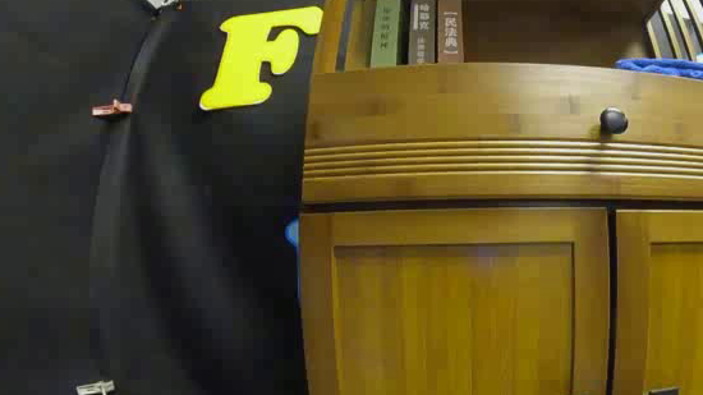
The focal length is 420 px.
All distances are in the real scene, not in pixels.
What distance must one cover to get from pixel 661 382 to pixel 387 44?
0.652 meters

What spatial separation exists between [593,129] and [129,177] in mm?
973

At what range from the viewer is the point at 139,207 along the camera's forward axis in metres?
0.901

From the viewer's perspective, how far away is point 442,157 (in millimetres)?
355

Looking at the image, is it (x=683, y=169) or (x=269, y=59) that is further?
(x=269, y=59)

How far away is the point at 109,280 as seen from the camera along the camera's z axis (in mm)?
849

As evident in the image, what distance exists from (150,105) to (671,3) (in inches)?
47.04

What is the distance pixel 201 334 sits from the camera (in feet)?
2.760

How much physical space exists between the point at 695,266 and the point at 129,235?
1055mm

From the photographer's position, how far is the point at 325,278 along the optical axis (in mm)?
365

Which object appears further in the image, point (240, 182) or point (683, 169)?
point (240, 182)

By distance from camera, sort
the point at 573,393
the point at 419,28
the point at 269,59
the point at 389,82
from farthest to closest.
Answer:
the point at 269,59 → the point at 419,28 → the point at 389,82 → the point at 573,393

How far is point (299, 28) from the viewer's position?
954 millimetres

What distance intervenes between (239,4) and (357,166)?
928 mm

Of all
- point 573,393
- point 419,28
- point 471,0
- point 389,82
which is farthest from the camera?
point 471,0

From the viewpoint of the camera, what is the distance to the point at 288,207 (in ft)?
2.814

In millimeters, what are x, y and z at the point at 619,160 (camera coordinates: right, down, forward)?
(236, -46, 310)

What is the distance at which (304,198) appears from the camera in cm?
37.9

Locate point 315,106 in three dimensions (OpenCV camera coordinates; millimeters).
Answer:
(-39, -102, 400)

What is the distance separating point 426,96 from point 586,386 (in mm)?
344

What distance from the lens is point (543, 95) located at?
1.129ft

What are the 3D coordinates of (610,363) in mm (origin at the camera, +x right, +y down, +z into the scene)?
(230, 169, 286)

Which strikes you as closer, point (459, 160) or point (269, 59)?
point (459, 160)
